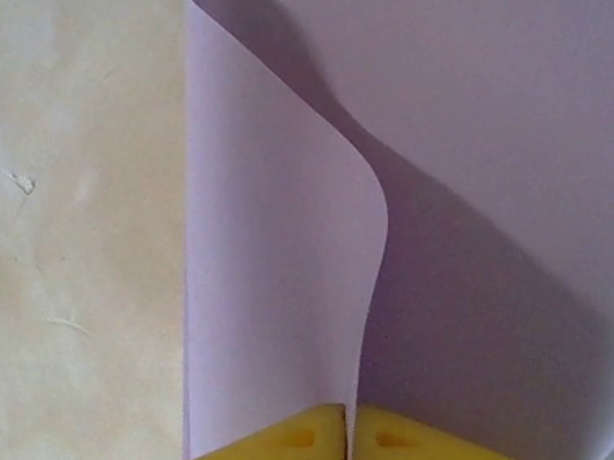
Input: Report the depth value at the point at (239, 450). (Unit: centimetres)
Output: Roughly 7.8cm.
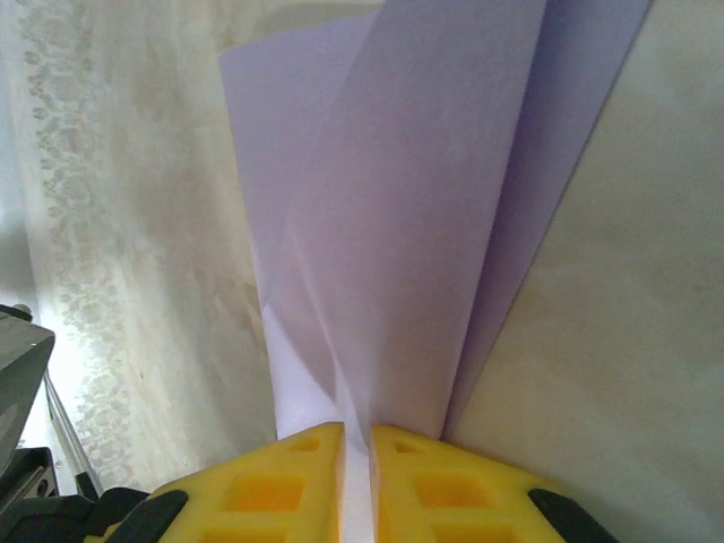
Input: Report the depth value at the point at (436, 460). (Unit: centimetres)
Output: Roughly 7.3cm.
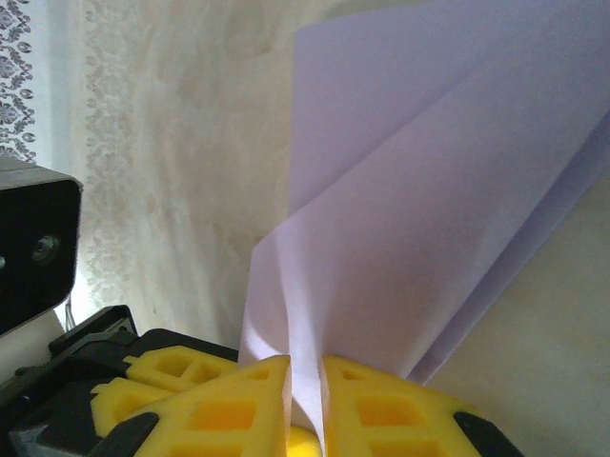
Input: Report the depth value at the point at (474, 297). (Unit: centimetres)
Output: Roughly 7.7cm.
